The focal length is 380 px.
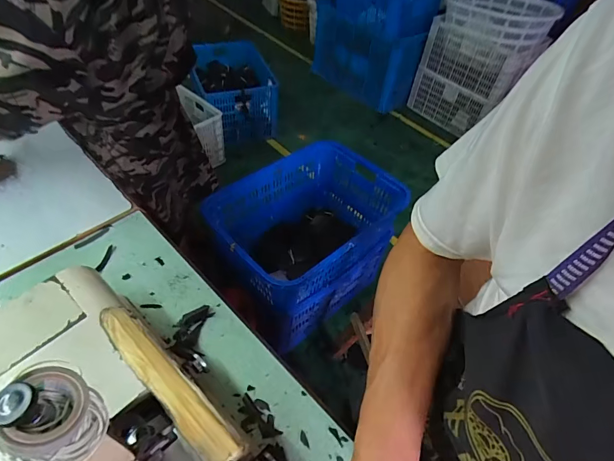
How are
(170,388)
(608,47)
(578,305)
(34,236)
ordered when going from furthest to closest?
(34,236) → (170,388) → (578,305) → (608,47)

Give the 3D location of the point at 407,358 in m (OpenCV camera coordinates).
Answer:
(0.093, 0.119, 0.350)

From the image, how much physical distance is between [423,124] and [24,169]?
6.618 feet

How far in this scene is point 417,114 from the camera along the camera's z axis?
7.224ft

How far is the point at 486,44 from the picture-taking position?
1.57 metres

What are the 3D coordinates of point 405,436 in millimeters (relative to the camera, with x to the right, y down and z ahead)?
(86, 180, 328)

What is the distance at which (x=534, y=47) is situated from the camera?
1.62 m

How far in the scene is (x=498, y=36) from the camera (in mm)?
1523

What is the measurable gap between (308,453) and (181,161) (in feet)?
2.80

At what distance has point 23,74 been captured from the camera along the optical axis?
21.81 inches

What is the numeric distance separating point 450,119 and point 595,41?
2043 mm

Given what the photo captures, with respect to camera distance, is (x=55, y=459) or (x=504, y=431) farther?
(x=504, y=431)

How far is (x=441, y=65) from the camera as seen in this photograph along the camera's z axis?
1.82m

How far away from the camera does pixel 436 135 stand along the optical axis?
7.513 ft

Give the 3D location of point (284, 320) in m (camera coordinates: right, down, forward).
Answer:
(-0.078, 0.312, 1.295)

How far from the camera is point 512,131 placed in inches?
9.86

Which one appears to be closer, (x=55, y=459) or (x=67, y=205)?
(x=55, y=459)

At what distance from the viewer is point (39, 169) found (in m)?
0.81

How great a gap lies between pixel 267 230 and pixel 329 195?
0.925ft

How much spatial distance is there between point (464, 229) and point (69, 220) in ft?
2.45

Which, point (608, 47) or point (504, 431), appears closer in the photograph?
point (608, 47)

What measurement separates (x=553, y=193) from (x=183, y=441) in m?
0.41

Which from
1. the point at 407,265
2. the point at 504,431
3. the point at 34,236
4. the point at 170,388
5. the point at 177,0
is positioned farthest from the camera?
the point at 177,0
